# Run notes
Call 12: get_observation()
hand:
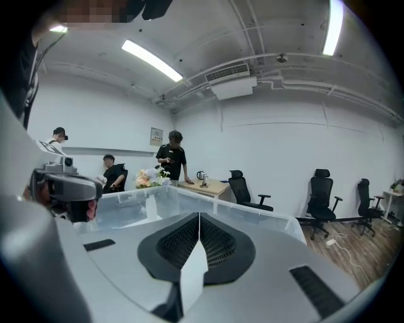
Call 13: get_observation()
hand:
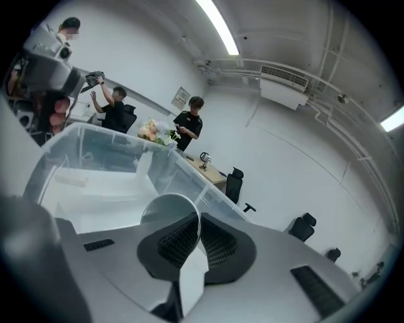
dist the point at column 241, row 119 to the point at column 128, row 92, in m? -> 2.63 m
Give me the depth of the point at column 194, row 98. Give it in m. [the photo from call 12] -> 2.60 m
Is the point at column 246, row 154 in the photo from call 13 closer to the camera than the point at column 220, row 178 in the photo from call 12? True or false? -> true
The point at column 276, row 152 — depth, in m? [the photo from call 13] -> 1.71 m
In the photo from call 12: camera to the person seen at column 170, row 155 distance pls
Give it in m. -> 1.58 m
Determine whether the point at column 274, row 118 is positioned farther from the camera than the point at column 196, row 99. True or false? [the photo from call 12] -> false
